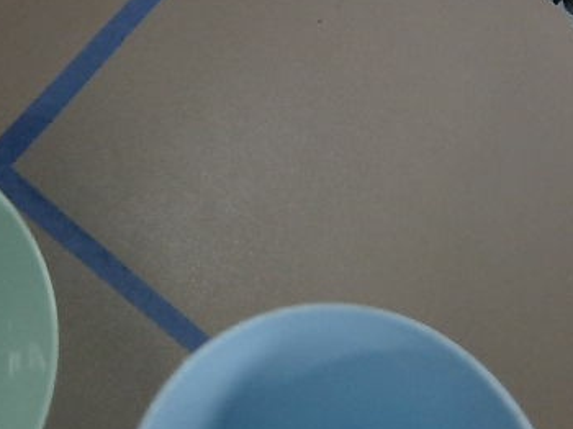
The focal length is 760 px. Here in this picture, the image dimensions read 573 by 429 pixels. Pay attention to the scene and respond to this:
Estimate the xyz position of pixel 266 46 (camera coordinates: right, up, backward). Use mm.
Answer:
(-10, 83, -366)

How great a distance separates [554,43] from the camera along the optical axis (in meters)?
0.547

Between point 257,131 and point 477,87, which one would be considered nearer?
point 257,131

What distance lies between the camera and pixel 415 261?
0.388m

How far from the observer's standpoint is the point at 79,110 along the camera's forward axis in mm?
293

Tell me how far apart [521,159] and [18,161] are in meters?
0.318

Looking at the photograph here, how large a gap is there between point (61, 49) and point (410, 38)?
0.222m

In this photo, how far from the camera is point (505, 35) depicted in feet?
1.669

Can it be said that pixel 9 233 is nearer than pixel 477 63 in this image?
Yes

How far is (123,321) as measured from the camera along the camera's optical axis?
281mm

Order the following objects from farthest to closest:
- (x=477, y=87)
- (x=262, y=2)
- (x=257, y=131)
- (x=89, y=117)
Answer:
1. (x=477, y=87)
2. (x=262, y=2)
3. (x=257, y=131)
4. (x=89, y=117)

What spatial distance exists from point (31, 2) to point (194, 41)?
0.075 meters

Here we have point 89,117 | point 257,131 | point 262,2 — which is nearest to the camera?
point 89,117

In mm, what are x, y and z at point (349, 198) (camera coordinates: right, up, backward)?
(31, 8, -372)

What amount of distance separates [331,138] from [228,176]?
0.230 ft

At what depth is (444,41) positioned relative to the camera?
0.462 m

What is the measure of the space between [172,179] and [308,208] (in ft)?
0.236

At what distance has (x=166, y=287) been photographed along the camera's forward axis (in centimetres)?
29.6

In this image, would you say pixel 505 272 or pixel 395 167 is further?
pixel 505 272

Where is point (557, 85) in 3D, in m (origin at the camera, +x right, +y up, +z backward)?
(0.191, 0.091, -0.532)

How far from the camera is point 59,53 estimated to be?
29.4 centimetres

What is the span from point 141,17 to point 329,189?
4.72 inches

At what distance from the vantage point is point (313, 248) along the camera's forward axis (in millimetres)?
348
